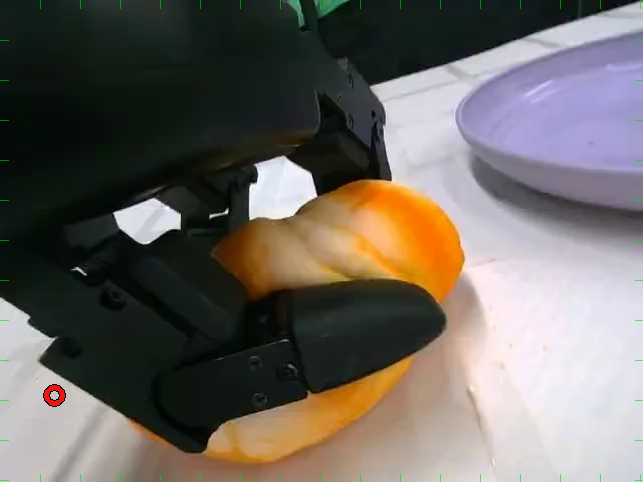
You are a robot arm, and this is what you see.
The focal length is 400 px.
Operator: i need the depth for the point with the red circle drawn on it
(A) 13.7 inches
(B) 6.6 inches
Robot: B
